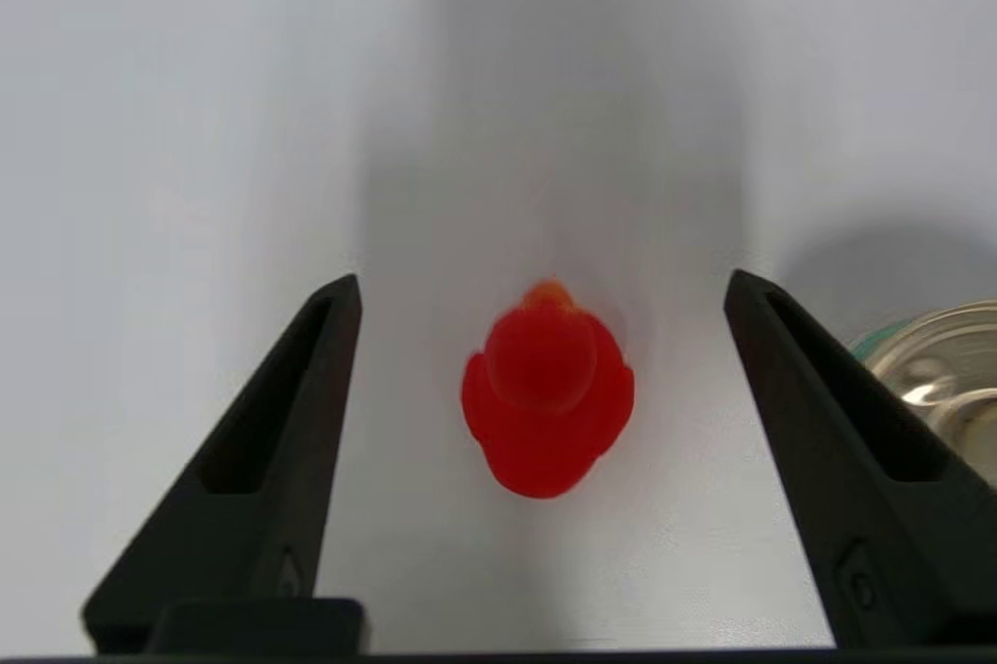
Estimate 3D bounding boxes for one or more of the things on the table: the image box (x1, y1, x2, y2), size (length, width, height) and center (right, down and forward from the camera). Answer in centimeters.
1. red rubber duck: [462, 280, 634, 498]; [4.9, 4.3, 3.2]; [1.2, 1.7, 16.8] cm

